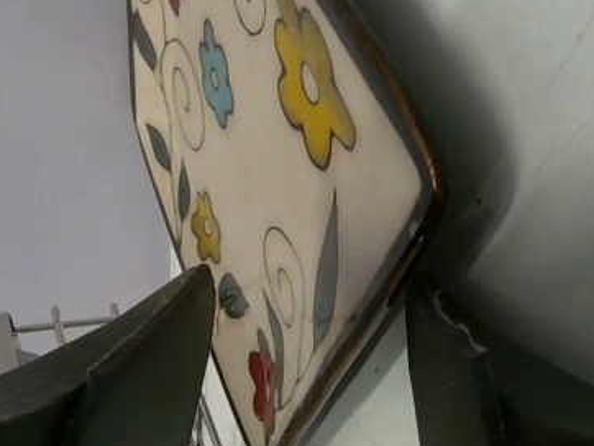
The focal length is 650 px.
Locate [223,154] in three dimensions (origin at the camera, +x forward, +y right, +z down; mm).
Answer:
(242, -27, -25)

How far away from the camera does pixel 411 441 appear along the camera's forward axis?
175 millimetres

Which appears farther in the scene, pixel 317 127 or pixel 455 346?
pixel 317 127

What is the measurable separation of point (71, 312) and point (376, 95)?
1.391 feet

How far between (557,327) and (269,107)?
0.11 m

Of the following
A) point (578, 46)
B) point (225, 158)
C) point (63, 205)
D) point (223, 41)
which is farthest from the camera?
point (63, 205)

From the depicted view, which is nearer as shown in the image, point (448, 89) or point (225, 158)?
point (448, 89)

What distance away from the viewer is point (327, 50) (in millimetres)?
139

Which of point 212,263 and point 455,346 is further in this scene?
point 212,263

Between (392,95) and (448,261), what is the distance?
0.04 m

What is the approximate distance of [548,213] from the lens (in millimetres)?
108

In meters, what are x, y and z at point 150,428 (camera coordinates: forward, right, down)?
(0.099, -0.022, 0.031)

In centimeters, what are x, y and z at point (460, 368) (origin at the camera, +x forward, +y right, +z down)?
(8.8, 2.3, 2.0)

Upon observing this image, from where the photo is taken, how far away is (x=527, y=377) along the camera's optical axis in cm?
8.3

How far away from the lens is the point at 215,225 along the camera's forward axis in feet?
0.89

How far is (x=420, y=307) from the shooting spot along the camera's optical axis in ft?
0.40

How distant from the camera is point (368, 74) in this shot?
0.402ft

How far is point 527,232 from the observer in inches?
4.49

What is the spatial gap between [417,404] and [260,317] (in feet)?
0.40

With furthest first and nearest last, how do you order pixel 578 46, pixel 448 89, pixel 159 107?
pixel 159 107 > pixel 448 89 > pixel 578 46

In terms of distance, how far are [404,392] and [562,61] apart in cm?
10.4

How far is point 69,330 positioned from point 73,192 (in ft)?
0.30

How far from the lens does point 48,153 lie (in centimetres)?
37.1
